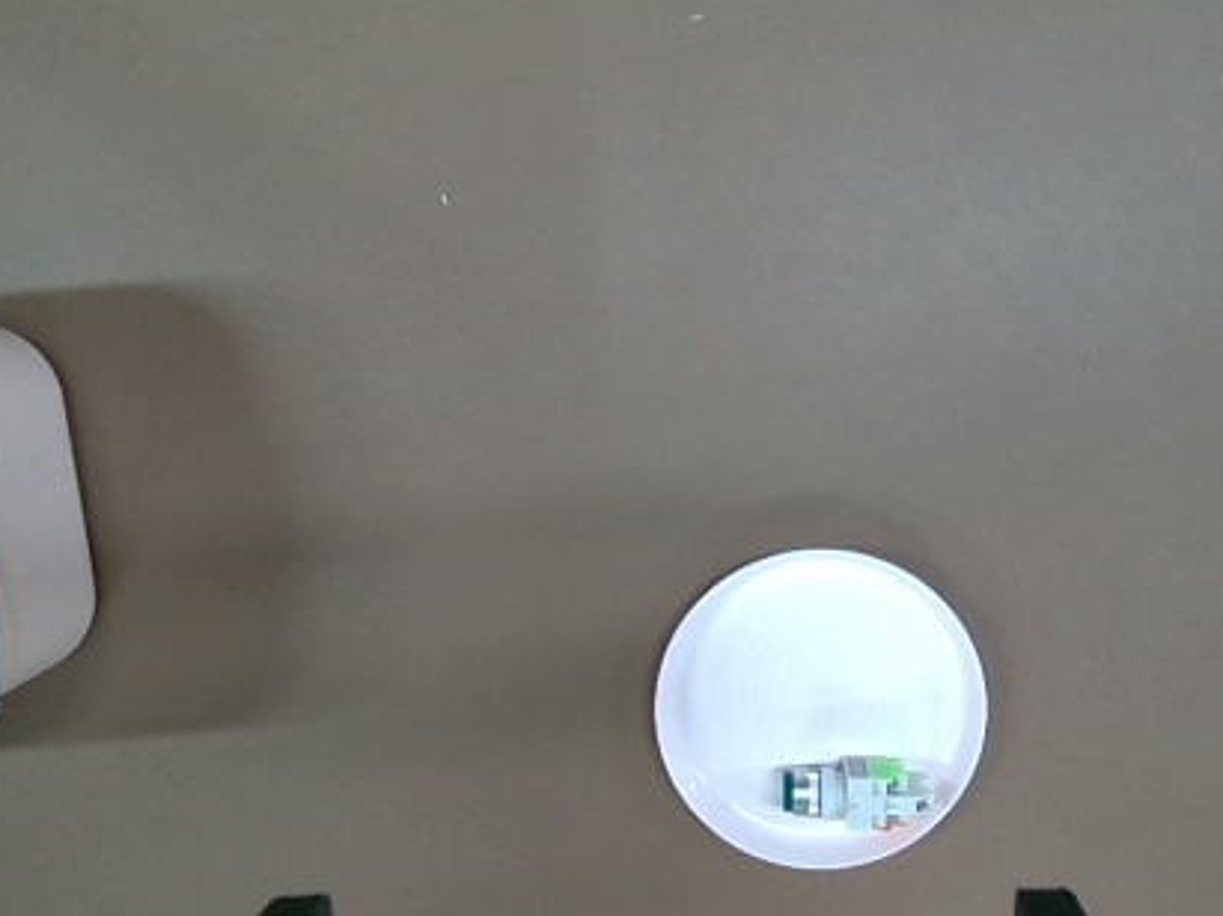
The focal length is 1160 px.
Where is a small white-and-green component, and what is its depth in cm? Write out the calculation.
Location: (858, 789)
Opposite edges: (784, 792), (932, 792)
Size in pixels = 932 − 784 = 148 px
True size ≈ 8.4 cm
Depth = focal length × true size / size in pixels = 1160 × 8.4 / 148 = 65.8 cm
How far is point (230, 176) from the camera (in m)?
0.63
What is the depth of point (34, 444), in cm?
60.0
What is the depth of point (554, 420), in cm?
64.1
